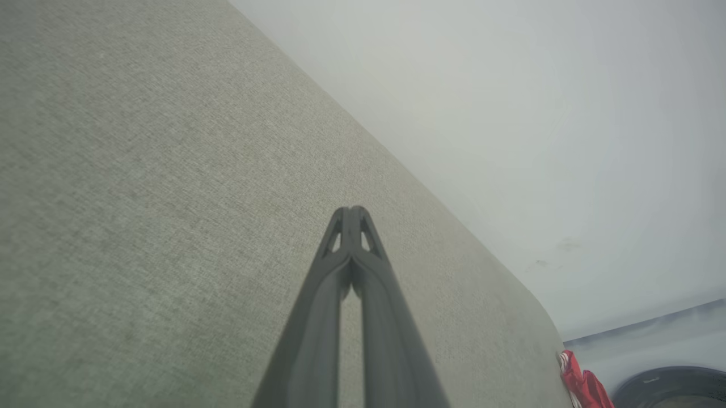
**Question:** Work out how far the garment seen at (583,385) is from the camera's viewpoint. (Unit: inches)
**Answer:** ~17.1 in

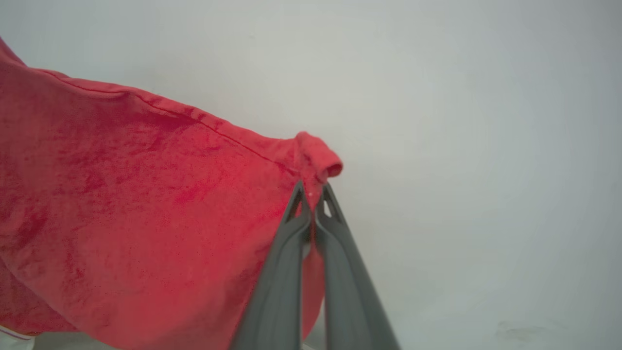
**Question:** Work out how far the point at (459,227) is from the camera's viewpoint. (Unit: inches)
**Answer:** ~12.5 in

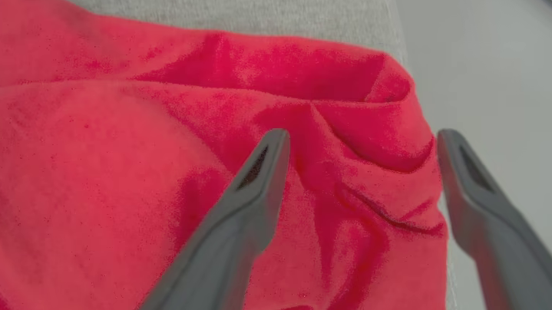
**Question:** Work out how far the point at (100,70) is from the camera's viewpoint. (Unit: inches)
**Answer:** ~7.4 in

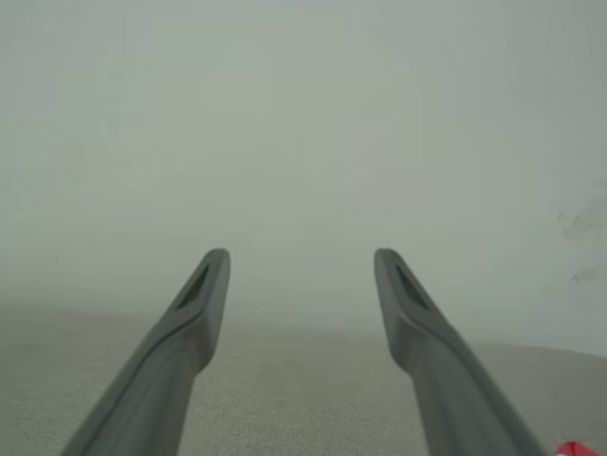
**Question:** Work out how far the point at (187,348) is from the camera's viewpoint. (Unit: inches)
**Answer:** ~2.9 in

